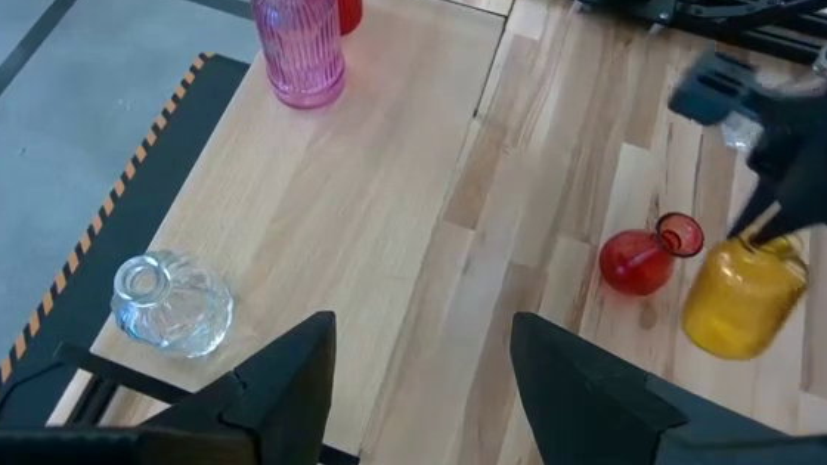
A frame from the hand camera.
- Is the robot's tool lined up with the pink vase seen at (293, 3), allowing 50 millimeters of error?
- No
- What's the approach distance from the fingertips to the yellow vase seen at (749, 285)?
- 190 millimeters
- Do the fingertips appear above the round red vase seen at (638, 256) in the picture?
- No
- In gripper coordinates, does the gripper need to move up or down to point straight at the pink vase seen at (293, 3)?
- Up
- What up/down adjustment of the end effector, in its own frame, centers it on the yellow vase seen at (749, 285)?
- Down 73 millimeters
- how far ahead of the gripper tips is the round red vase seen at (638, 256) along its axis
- 329 millimeters
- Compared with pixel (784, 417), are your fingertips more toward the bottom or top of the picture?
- Top
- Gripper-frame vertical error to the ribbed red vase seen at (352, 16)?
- Up 106 millimeters
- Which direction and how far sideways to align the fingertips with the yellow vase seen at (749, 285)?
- Right 228 millimeters
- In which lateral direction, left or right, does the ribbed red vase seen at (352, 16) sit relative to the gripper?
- Left
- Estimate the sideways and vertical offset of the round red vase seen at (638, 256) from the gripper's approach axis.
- Right 229 millimeters, down 104 millimeters
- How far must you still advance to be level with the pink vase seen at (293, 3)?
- 257 millimeters
